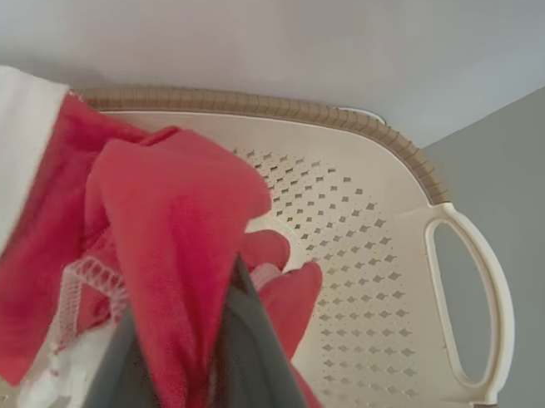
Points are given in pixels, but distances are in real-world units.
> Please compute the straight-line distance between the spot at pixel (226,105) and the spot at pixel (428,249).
It's about 14.0 cm.
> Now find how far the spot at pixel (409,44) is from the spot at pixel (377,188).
approx 8.3 cm
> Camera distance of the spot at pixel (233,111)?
I'd estimate 24.4 cm.
